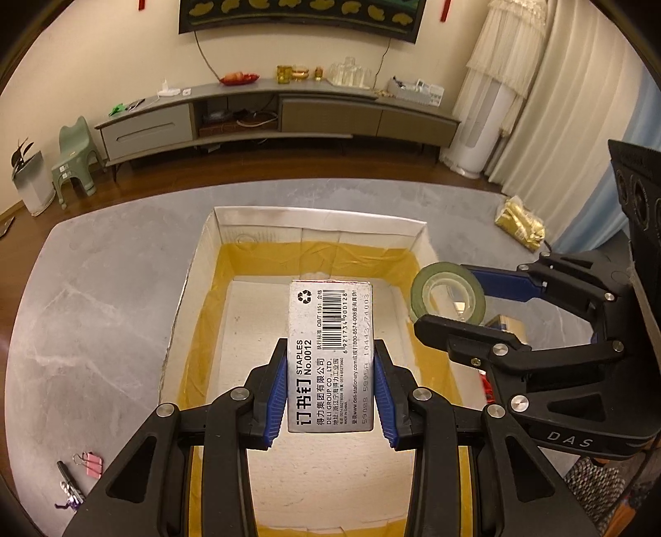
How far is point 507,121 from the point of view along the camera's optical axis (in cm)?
118.0

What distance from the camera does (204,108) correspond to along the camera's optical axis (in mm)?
1113

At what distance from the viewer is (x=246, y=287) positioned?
305 mm

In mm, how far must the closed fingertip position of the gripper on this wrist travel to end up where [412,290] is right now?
55

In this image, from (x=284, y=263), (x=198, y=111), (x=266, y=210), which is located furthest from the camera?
(x=198, y=111)

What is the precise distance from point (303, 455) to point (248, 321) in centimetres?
16.3

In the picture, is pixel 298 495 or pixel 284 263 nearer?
pixel 298 495

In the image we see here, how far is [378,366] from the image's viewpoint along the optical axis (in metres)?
0.10

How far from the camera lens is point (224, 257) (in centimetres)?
26.7

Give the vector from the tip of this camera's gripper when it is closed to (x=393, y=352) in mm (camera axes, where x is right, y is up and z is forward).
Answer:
(75, -51, 157)

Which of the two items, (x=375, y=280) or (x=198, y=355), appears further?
(x=375, y=280)

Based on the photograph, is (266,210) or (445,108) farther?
(445,108)

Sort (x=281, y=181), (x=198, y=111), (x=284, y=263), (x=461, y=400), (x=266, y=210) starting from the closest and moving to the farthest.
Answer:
(x=461, y=400) < (x=266, y=210) < (x=284, y=263) < (x=281, y=181) < (x=198, y=111)

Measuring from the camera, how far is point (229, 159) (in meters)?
1.31

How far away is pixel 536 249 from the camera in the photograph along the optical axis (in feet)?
1.48

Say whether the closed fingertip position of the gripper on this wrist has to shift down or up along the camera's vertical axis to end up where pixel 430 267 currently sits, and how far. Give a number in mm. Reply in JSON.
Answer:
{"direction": "up", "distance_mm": 42}

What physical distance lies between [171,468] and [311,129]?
1.48 meters

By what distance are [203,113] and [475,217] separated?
4.900 ft

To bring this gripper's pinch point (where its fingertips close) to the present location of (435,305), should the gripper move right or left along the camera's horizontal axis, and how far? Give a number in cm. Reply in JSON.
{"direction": "right", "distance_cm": 6.0}

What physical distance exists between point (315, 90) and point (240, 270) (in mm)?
1226

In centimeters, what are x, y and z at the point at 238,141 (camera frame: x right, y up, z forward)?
(-59.6, 90.4, 140.7)

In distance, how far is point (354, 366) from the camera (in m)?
0.10

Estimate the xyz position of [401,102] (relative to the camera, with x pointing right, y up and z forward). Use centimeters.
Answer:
(44.2, 110.7, 125.6)

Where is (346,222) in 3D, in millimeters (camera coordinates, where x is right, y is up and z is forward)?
(16, 56, 243)

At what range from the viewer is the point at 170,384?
13.6 cm

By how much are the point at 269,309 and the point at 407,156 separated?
1714 millimetres

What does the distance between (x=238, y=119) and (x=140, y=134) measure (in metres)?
0.59
